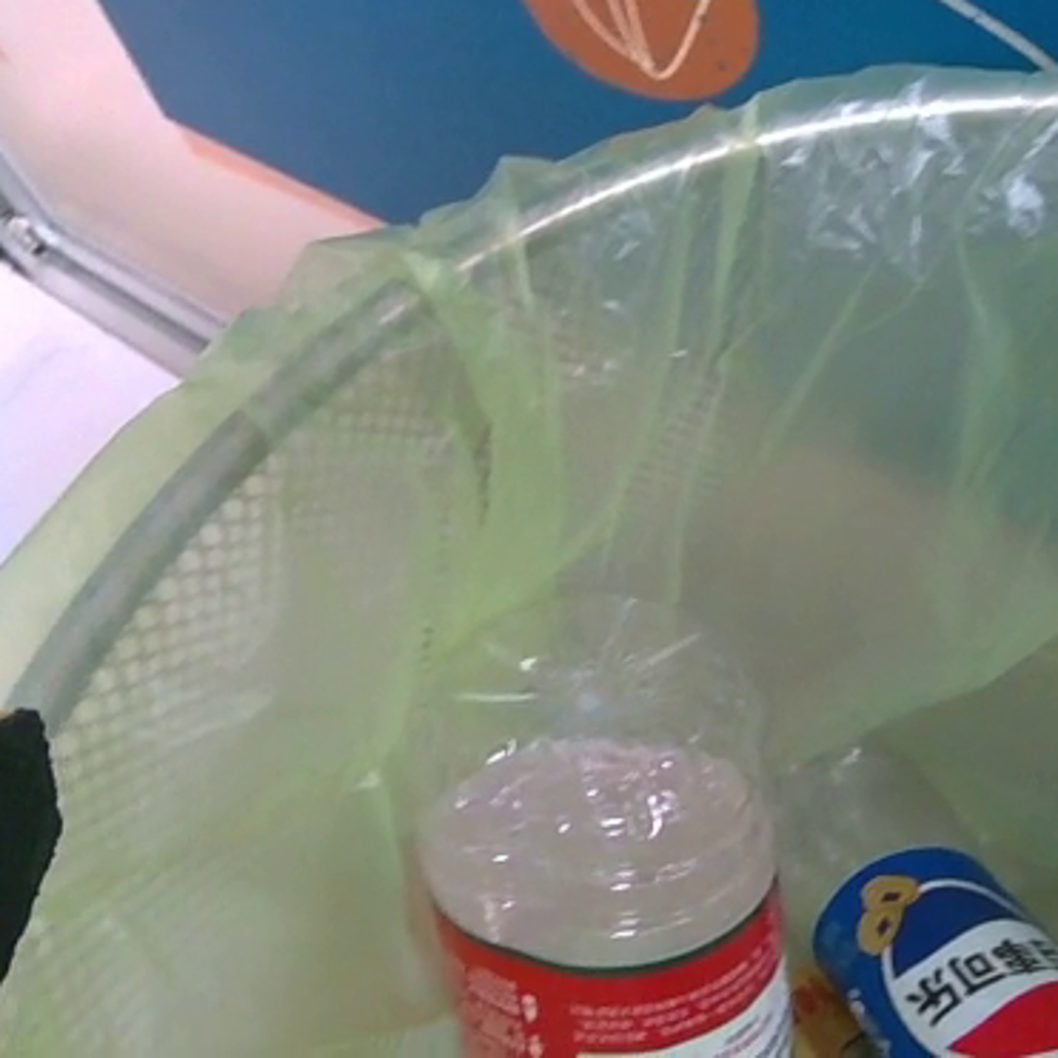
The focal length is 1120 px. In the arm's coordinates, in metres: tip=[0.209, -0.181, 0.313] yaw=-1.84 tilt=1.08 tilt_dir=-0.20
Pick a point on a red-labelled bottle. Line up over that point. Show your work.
Red-labelled bottle: at (603, 931)
Going straight down, the gripper lands at: (684, 955)
Gap right in the picture ≈ -0.013 m
Gap up in the picture ≈ 0.003 m
Picture right, in the arm's axes = (cos(yaw), sin(yaw)) = (cos(-1.84), sin(-1.84)) = (-0.266, -0.964)
Picture up, in the arm's axes = (-sin(yaw), cos(yaw)) = (0.964, -0.266)
Move = gap right × picture right + gap up × picture up = -0.013 × (-0.266, -0.964) + 0.003 × (0.964, -0.266) = (0.006, 0.012) m
New position = tip + move = (0.209, -0.181) + (0.006, 0.012) = (0.215, -0.169) m
Distance to move = √(0.006² + 0.012²) = 0.013 m
Lined up before moving (within 0.02 m)? 0.013 < 0.02, so yes
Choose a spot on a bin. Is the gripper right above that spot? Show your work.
Bin: at (1045, 121)
Going straight down, the gripper lands at: (684, 955)
Gap right in the picture ≈ 0.062 m
Gap up in the picture ≈ 0.095 m
Picture right, in the arm's axes = (cos(yaw), sin(yaw)) = (cos(-1.84), sin(-1.84)) = (-0.266, -0.964)
Picture up, in the arm's axes = (-sin(yaw), cos(yaw)) = (0.964, -0.266)
Move = gap right × picture right + gap up × picture up = 0.062 × (-0.266, -0.964) + 0.095 × (0.964, -0.266) = (0.075, -0.085) m
New position = tip + move = (0.209, -0.181) + (0.075, -0.085) = (0.284, -0.266) m
Distance to move = √(0.075² + (-0.085)²) = 0.113 m
Lined up (within 0.02 m)? 0.113 ≥ 0.02, so no
